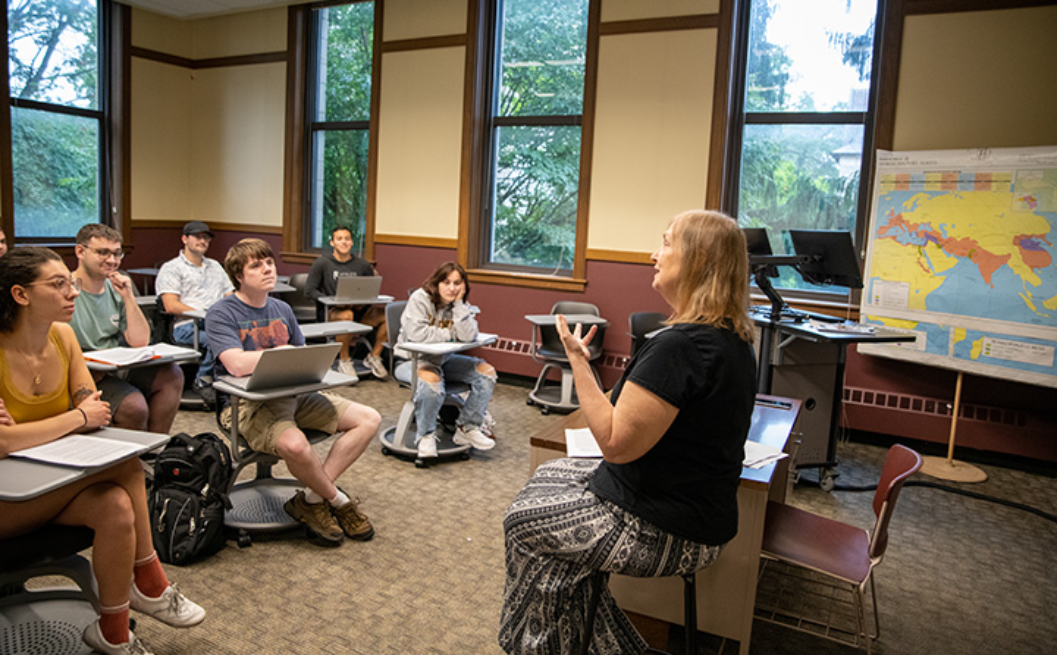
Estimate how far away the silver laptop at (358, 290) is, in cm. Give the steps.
Edge pixels: (336, 287), (381, 288)
Physical size ≈ 35.0 cm
Size in pixels = √((381 − 336)² + (288 − 287)²) = 45 px
Focal length ≈ 750 px
Depth = focal length × physical size ÷ size in pixels = 750 × 35.0 ÷ 45 = 583.3 cm
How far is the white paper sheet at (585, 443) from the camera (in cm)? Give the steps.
Edge pixels: (566, 450), (601, 450)
Physical size ≈ 10.8 cm
Size in pixels = 601 − 566 = 35 px
Depth = focal length × physical size ÷ size in pixels = 750 × 10.8 ÷ 35 = 231.4 cm
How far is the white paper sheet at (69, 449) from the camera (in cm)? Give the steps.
Edge pixels: (11, 454), (144, 446)
Physical size ≈ 35.4 cm
Size in pixels = √((144 − 11)² + (454 − 446)²) = 133 px
Depth = focal length × physical size ÷ size in pixels = 750 × 35.4 ÷ 133 = 199.6 cm
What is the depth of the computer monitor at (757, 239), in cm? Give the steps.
Edge pixels: (742, 229), (772, 254)
Physical size ≈ 23.0 cm
Size in pixels = √((772 − 742)² + (254 − 229)²) = 39 px
Depth = focal length × physical size ÷ size in pixels = 750 × 23.0 ÷ 39 = 442.3 cm
